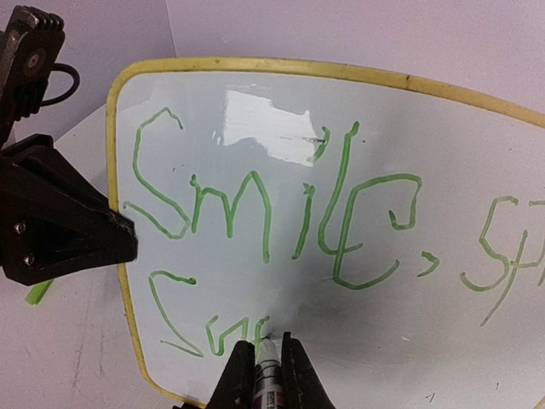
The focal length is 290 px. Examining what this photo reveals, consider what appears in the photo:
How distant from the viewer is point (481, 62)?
1.039 feet

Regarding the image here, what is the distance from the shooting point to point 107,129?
12.1cm

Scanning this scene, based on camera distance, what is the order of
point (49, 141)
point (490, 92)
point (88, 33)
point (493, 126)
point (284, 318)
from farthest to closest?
point (88, 33) → point (490, 92) → point (49, 141) → point (284, 318) → point (493, 126)

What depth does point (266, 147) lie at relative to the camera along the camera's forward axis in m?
0.108

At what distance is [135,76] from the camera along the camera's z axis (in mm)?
111

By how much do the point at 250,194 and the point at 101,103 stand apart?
0.554m

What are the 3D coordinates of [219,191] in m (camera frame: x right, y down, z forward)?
(-0.019, -0.006, 0.118)

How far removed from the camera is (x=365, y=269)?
0.114 metres

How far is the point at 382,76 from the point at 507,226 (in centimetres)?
8.1

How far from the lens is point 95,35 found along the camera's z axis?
0.425 m

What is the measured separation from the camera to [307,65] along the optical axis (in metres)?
0.095

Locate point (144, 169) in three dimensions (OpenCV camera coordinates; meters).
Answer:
(-0.055, -0.016, 0.123)

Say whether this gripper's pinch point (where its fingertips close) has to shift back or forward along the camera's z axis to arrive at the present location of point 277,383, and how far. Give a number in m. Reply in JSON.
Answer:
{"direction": "back", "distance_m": 0.021}

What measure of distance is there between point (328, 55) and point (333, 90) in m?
0.427

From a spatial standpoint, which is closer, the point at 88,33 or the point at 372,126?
the point at 372,126

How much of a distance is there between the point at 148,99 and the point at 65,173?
6.9 cm

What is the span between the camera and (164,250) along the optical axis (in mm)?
133

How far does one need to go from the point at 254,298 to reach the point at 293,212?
0.046m

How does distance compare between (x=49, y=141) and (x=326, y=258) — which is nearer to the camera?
(x=326, y=258)

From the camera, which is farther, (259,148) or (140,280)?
(140,280)

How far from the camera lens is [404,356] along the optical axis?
123 mm

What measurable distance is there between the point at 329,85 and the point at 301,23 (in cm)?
43.2

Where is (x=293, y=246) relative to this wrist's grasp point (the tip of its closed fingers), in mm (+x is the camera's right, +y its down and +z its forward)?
(8, -34, 24)

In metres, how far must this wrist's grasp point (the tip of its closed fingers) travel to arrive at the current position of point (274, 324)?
0.038

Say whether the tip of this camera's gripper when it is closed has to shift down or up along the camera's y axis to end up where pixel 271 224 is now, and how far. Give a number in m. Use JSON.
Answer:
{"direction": "up", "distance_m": 0.043}

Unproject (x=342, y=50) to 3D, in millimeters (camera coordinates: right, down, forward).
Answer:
(127, -258, 434)

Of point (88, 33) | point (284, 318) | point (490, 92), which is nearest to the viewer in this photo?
point (284, 318)
